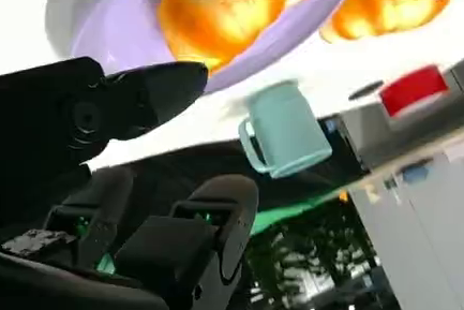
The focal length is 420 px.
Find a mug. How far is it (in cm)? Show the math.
Position in the image: (293, 143)
Opposite edges: (244, 149), (313, 115)
Size in pixels = sqrt((313 - 244)**2 + (149 - 115)**2) = 77 px
Actual size ~ 9.0 cm
Depth = focal length * actual size / size in pixels = 420 * 9.0 / 77 = 49.1 cm
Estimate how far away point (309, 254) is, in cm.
420.6
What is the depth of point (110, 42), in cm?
27.3
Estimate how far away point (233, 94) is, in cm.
46.8
